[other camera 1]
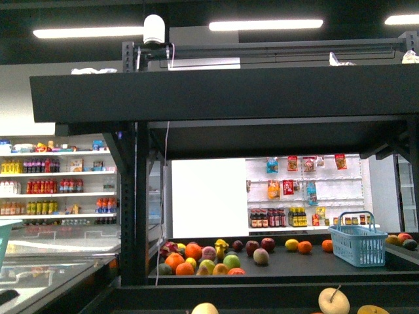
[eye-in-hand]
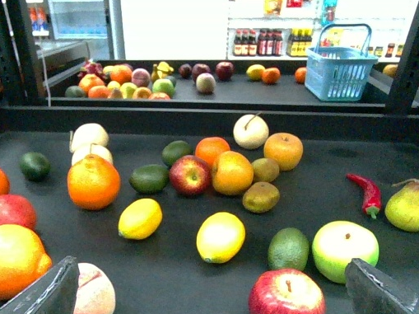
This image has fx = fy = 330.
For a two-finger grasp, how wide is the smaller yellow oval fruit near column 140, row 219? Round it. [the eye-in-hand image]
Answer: approx. 8 cm
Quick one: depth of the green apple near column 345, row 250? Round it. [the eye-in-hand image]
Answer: approx. 43 cm
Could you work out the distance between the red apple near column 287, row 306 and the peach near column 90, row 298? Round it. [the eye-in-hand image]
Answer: approx. 21 cm
